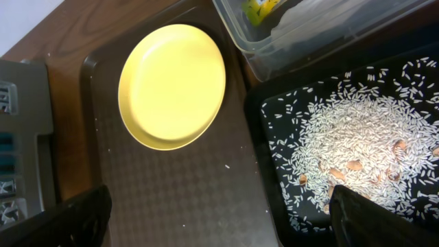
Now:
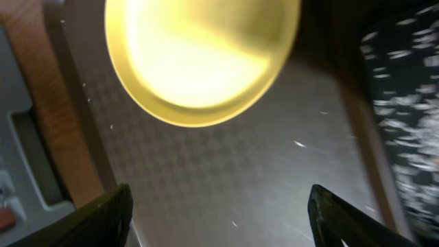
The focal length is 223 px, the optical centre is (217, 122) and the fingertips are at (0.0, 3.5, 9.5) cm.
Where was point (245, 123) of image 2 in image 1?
[196, 152]
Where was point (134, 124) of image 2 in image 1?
[125, 149]
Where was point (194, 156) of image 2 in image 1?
[162, 173]
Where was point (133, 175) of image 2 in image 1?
[117, 188]
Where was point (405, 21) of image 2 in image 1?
[281, 98]
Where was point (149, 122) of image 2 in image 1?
[136, 149]
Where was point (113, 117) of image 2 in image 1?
[111, 143]
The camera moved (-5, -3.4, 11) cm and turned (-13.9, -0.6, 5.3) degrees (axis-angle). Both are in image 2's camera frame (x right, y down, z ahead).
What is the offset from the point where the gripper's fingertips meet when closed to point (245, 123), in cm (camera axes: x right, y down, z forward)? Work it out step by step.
In image 1: (196, 152)
Lens distortion: small
With the camera's turn undone = (196, 152) rotated by (13.9, 0.6, -5.3) degrees = (199, 99)
Shift in x = 199 - 245 = -46 px
Pixels from centre = 199 - 217 = -18 px
Depth = (focal length * move right - pixels from centre * move ahead) / shift = (223 * (-5) - (-18) * 11) / (-46) = (-1115 - (-198)) / (-46) = -917 / (-46) = 19.9 cm
Right of the camera = (x - centre x) * depth / focal length = (245 - 217) * 19.9 / 223 = 2.5 cm
Down from the camera = (y - centre y) * depth / focal length = (123 - 122) * 19.9 / 223 = 0.1 cm
Offset = (right, down, depth) - fingertips = (2.5, 0.1, 19.9) - (0.0, 3.5, 9.5) = (2.5, -3.4, 10.4) cm
Between the fingers? no
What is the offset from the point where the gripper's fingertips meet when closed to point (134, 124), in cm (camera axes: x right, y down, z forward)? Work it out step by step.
In image 1: (125, 149)
Lens distortion: small
With the camera's turn undone = (125, 149) rotated by (13.9, 0.6, -5.3) degrees = (128, 103)
Shift in y = 103 - 124 = -21 px
Pixels from centre = 103 - 122 = -19 px
Depth = (focal length * move down - pixels from centre * move ahead) / shift = (223 * (-3.4) - (-19) * 11) / (-21) = (-758.2 - (-209)) / (-21) = -549.2 / (-21) = 26.2 cm
Right of the camera = (x - centre x) * depth / focal length = (134 - 217) * 26.2 / 223 = -9.8 cm
Down from the camera = (y - centre y) * depth / focal length = (124 - 122) * 26.2 / 223 = 0.2 cm
Offset = (right, down, depth) - fingertips = (-9.8, 0.2, 26.2) - (0.0, 3.5, 9.5) = (-9.8, -3.3, 16.7) cm
Between the fingers? no
